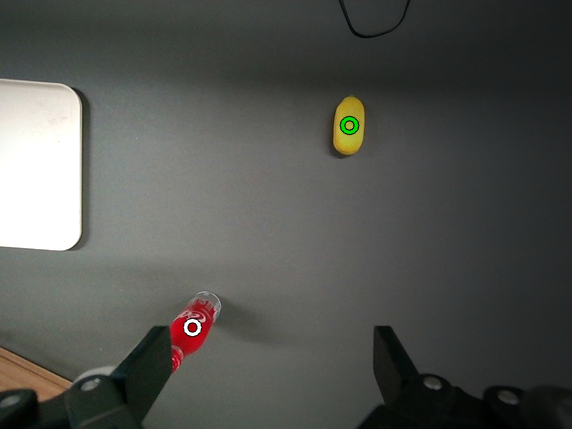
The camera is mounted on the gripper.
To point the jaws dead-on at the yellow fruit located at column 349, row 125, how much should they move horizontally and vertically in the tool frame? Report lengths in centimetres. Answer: 9.6 cm right, then 14.0 cm up
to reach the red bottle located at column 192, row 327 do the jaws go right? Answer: nope
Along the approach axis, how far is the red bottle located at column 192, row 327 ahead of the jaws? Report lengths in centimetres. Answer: 30.2 cm
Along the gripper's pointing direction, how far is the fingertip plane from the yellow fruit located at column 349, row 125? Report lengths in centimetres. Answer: 38.4 cm
